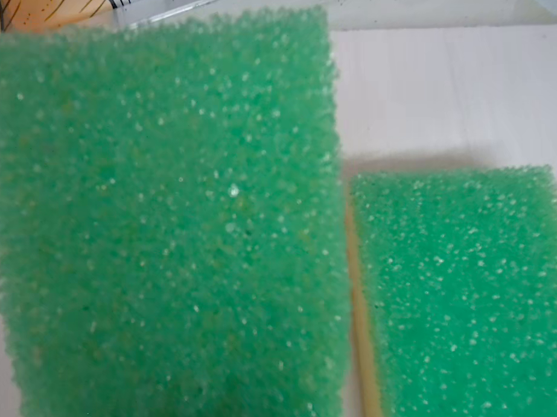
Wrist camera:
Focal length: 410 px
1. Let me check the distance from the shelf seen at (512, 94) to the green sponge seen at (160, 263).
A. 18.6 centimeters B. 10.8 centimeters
A
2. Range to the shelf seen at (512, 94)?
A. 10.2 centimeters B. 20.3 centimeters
B
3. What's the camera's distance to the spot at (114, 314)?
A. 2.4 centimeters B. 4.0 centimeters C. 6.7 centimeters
C
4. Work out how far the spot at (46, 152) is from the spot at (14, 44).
1.9 centimeters
